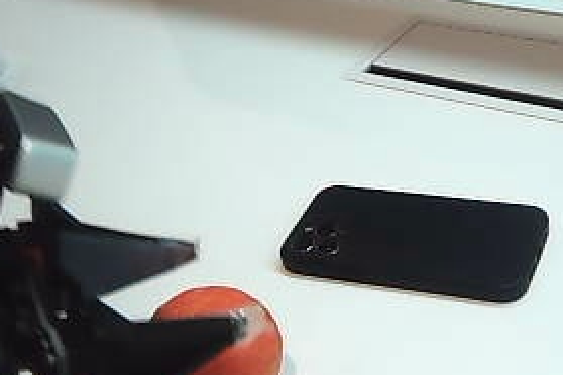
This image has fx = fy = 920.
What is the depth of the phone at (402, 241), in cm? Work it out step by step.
Real size ~ 16.6 cm
Endpoints: (291, 230), (540, 256)
Size in the image = sqrt((540 - 291)**2 + (256 - 230)**2) = 250 px
Depth = focal length * real size / size in the image = 920 * 16.6 / 250 = 61.1 cm
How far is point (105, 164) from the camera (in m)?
0.73
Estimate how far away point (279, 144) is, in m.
0.72
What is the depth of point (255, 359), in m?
0.47
